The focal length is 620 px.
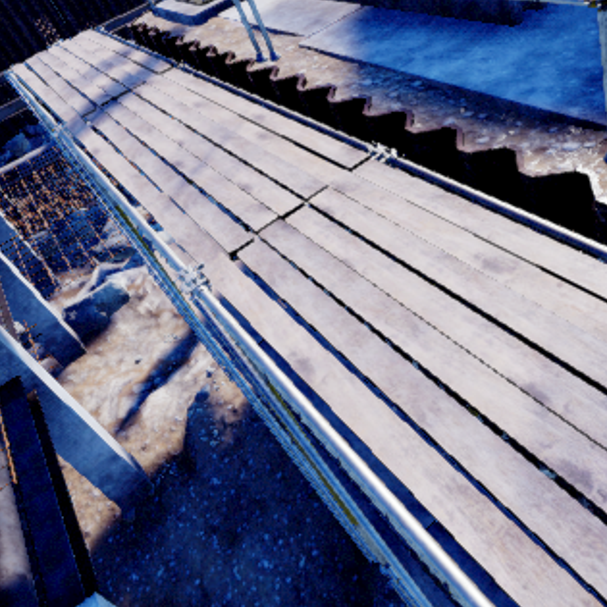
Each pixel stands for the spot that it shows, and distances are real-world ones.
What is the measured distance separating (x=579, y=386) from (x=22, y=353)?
9.35 meters

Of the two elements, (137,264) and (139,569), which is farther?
(137,264)

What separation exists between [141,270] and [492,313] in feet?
53.8

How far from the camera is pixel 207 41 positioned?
280 inches

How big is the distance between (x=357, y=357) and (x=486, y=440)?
0.75 meters

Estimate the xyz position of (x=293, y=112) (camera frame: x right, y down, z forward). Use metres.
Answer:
(-0.06, -1.60, 5.10)

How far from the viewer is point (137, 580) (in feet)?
36.8

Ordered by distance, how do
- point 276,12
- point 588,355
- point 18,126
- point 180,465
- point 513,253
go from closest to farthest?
1. point 588,355
2. point 513,253
3. point 276,12
4. point 180,465
5. point 18,126

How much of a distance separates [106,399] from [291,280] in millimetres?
11786

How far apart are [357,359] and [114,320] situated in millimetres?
14354

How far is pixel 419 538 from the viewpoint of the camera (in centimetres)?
214

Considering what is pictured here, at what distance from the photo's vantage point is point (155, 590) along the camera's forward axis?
35.7ft

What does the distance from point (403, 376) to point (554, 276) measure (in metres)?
0.84

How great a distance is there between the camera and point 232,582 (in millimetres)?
10002

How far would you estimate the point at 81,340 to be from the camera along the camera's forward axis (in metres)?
16.2

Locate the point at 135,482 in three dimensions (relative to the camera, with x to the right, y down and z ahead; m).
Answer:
(-2.84, 3.11, 11.72)

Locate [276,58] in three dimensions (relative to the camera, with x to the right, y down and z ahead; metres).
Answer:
(-0.23, -2.31, 5.75)

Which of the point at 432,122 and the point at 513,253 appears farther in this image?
the point at 432,122

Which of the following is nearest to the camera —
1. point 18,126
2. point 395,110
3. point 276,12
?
point 395,110

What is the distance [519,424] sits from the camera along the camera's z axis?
7.30 feet

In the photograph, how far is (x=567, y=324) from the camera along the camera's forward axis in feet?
8.03

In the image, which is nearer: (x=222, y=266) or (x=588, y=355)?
(x=588, y=355)

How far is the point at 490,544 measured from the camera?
78.6 inches
